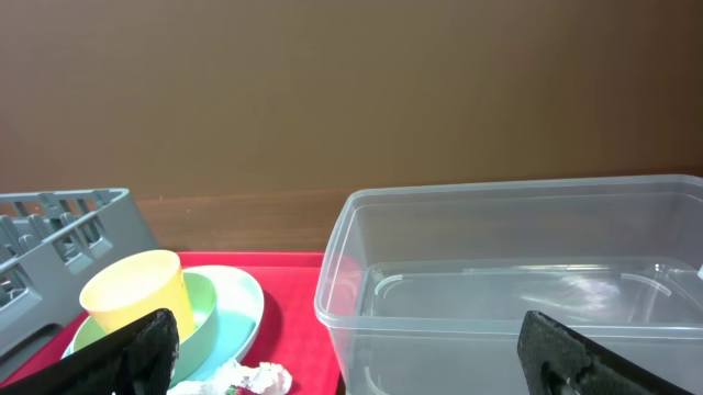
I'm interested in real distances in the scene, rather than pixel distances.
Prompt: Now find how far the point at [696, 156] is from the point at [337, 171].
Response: 21.6 inches

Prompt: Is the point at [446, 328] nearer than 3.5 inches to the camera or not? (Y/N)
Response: N

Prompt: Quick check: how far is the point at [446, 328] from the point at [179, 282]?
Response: 8.7 inches

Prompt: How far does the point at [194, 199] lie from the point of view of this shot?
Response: 26.0 inches

